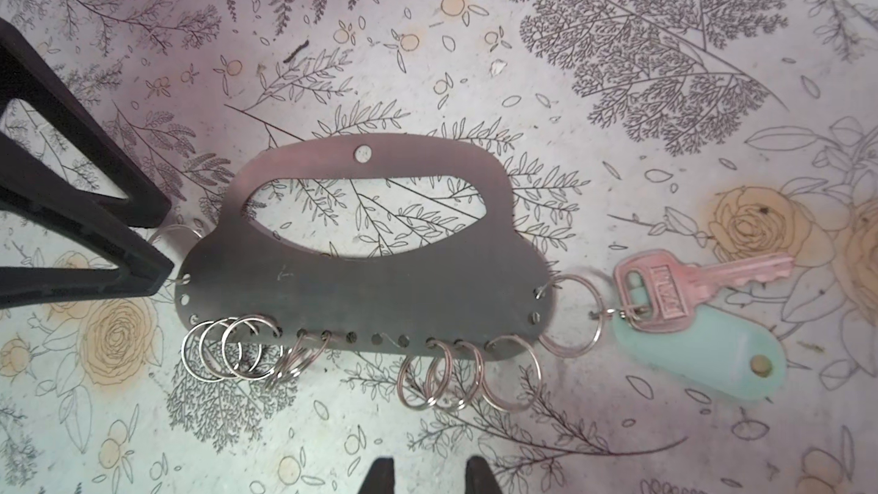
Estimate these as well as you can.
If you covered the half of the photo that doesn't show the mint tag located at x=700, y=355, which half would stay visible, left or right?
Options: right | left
right
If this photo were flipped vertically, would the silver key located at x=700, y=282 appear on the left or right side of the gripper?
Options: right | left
right
